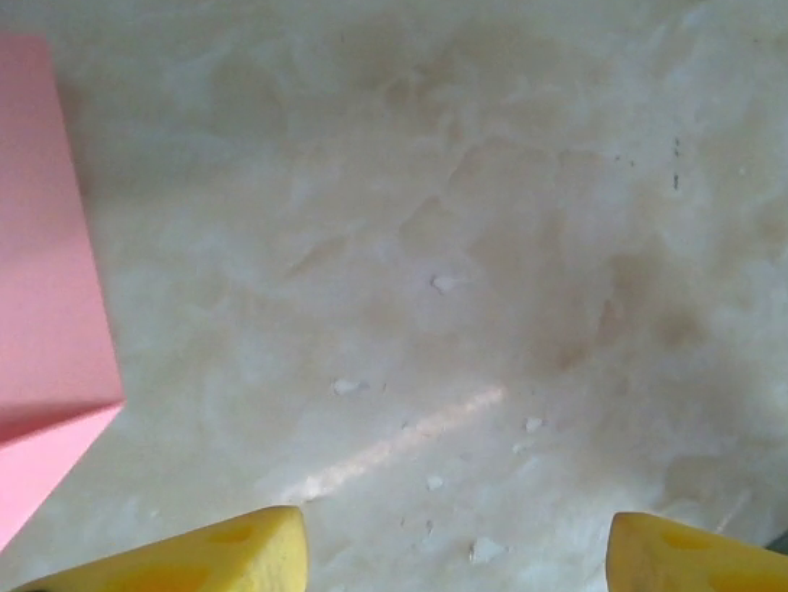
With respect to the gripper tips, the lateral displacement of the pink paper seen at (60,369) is 11.7 cm to the left.
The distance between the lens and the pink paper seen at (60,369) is 16.5 cm.
